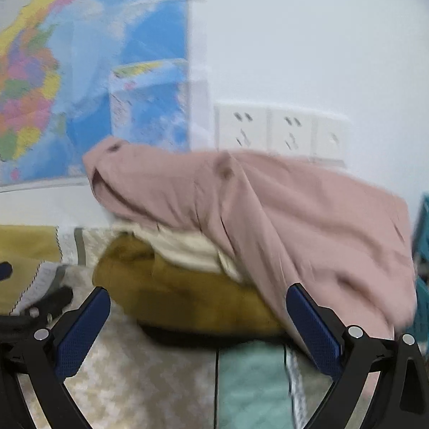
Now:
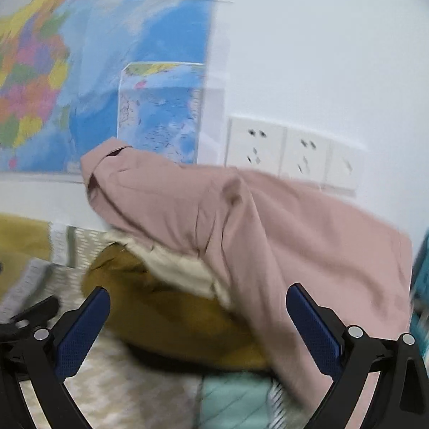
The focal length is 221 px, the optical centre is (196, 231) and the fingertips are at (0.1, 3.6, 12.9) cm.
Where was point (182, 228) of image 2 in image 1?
[182, 206]
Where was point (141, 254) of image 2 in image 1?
[148, 238]
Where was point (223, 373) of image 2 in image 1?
[237, 344]
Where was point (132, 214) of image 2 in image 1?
[135, 199]
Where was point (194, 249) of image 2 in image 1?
[196, 224]
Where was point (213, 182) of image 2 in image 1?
[206, 161]
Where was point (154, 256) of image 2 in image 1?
[160, 238]
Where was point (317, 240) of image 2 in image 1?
[312, 205]
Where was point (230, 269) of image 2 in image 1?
[231, 238]
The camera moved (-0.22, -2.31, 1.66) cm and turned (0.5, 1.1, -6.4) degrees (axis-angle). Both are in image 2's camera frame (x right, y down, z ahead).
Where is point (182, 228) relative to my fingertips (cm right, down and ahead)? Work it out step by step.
Same point in image 1: (182, 206)
Lens distortion: small
Corrected for the turn = (182, 206) rotated by (-0.5, -1.1, 6.4) degrees = (181, 206)
Disparity in y = 206 - 228 = -22 px
Pixels from centre = 206 - 231 = -25 px
Depth = (focal length · move down - pixels from centre · move ahead) / disparity = (221 · (-2.31) - (-25) · 1.66) / (-22) = (-510.51 - (-41.5)) / (-22) = -469.01 / (-22) = 21.3 cm
Right of the camera = (x - centre x) · depth / focal length = (182 - 196) · 21.3 / 221 = -1.3 cm
Down from the camera = (y - centre y) · depth / focal length = (228 - 231) · 21.3 / 221 = -0.3 cm
From the fingertips = (right, down, depth) - fingertips = (-1.3, -0.3, 21.3) - (0.1, 3.6, 12.9) = (-1.4, -3.9, 8.4) cm
Would closing now pinch that exact spot? no
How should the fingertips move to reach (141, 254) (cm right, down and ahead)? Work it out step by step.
Same point in image 1: (148, 238)
Lens distortion: small
Corrected for the turn = (148, 238) rotated by (-0.5, -1.1, 6.4) degrees = (143, 234)
Disparity in y = 234 - 254 = -20 px
Pixels from centre = 234 - 231 = 3 px
Depth = (focal length · move down - pixels from centre · move ahead) / disparity = (221 · (-2.31) - 3 · 1.66) / (-20) = (-510.51 - 4.98) / (-20) = -515.49 / (-20) = 25.8 cm
Right of the camera ≈ -6.6 cm
Down from the camera ≈ 2.7 cm
From the fingertips = (right, down, depth) - fingertips = (-6.6, 2.7, 25.8) - (0.1, 3.6, 12.9) = (-6.7, -0.9, 12.9) cm
Would closing now pinch that exact spot? no
